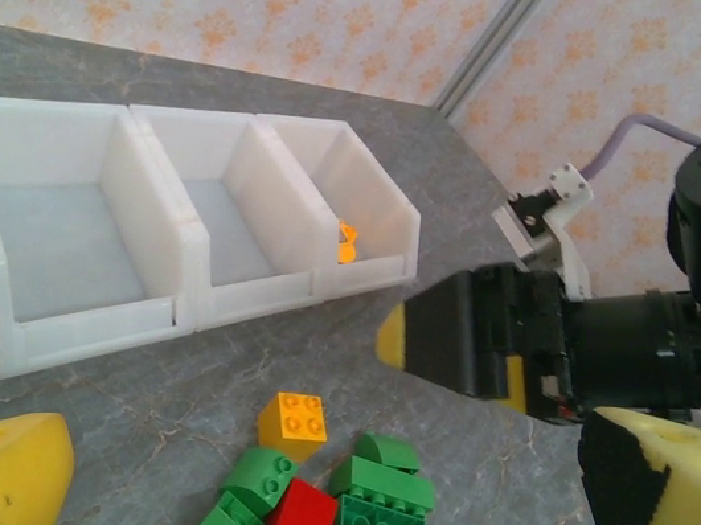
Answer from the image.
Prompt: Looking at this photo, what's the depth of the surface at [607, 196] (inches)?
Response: 31.9in

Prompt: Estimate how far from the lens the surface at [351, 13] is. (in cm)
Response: 74.3cm

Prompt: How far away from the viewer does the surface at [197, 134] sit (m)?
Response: 0.443m

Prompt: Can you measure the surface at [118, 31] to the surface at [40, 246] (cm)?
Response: 34.9cm

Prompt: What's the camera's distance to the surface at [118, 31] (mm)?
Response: 585mm

